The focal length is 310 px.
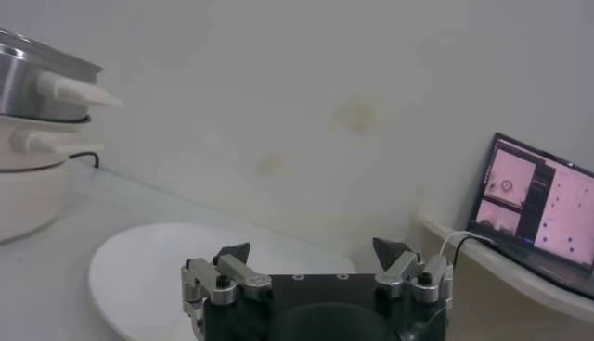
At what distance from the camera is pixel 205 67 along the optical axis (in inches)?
26.15

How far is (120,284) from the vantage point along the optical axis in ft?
1.067

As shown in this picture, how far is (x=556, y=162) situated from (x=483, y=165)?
0.189 metres

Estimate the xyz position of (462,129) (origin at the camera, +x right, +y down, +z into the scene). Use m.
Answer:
(0.391, -0.112, 0.727)

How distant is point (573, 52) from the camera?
0.718 meters

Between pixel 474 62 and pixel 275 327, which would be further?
pixel 474 62

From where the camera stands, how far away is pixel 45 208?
0.370m

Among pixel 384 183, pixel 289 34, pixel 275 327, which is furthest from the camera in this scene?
pixel 384 183

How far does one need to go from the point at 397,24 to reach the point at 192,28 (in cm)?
45.0

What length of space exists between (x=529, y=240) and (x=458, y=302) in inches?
13.64

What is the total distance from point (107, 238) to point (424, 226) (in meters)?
0.640

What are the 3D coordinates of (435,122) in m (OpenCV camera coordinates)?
(0.322, -0.126, 0.719)

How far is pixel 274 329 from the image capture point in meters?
0.124

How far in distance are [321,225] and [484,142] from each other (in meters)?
0.443

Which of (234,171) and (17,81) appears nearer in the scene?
(17,81)

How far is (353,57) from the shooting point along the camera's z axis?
26.74 inches

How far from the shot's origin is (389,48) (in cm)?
68.2

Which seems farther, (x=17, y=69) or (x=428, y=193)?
(x=428, y=193)

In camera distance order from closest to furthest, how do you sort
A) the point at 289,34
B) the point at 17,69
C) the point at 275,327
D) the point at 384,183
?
the point at 275,327
the point at 17,69
the point at 289,34
the point at 384,183

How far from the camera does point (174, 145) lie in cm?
68.2

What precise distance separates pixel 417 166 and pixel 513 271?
31.7cm

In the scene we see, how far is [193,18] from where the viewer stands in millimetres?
657

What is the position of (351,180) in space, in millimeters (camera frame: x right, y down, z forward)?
(123, 10, 727)
